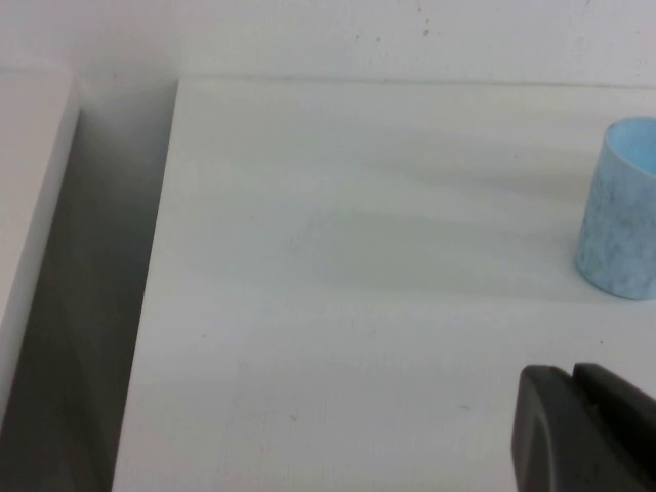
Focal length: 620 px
Am I right that point x=403, y=345 is closer to the camera than point x=243, y=434, or not? (yes/no)
No

How much farther than point x=183, y=311 is point x=89, y=93 from the camera?
Point x=89, y=93 is 21.0 centimeters farther back.

What distance is point x=624, y=114 from the camera at?
Around 56.4 centimeters.

Checking: how far is point x=649, y=338 from my camera right now?
I'd estimate 34.8 centimeters.

